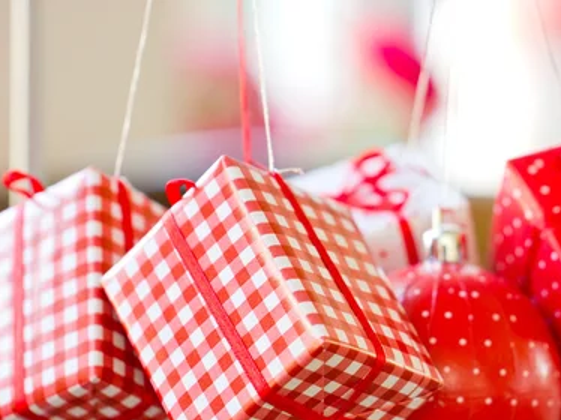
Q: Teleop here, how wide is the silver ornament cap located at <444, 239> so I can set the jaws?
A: Approximately 1.2 cm.
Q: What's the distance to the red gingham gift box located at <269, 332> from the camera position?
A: Approximately 40.2 cm.
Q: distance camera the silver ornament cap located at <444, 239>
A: Approximately 47.0 cm.
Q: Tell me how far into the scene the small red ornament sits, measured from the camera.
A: Approximately 44.4 cm.
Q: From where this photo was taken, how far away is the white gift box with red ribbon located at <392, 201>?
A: Approximately 50.2 cm.
